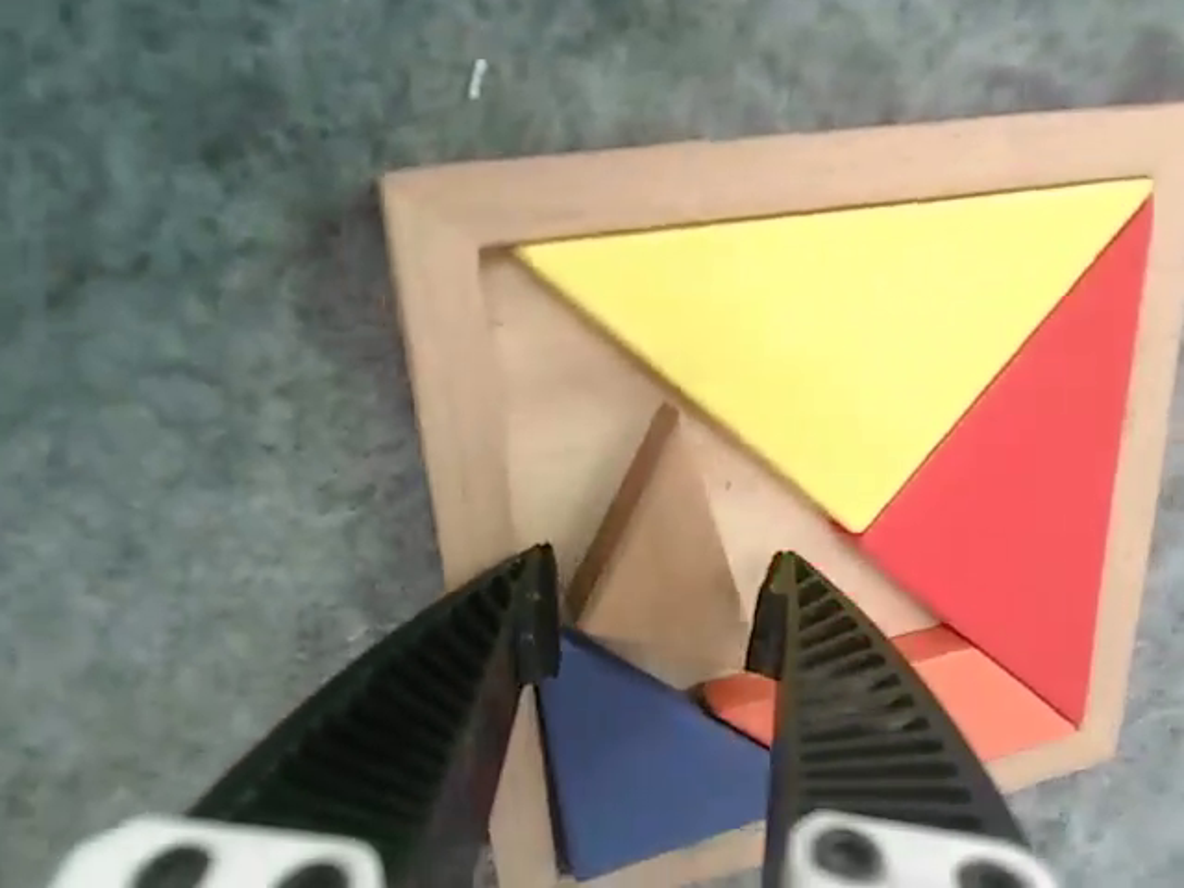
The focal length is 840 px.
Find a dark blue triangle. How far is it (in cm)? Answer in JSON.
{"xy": [639, 759], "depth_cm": 13.9}
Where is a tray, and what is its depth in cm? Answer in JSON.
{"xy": [431, 370], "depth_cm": 11.1}
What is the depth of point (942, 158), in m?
0.122
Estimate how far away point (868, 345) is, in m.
0.128
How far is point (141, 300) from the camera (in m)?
0.105
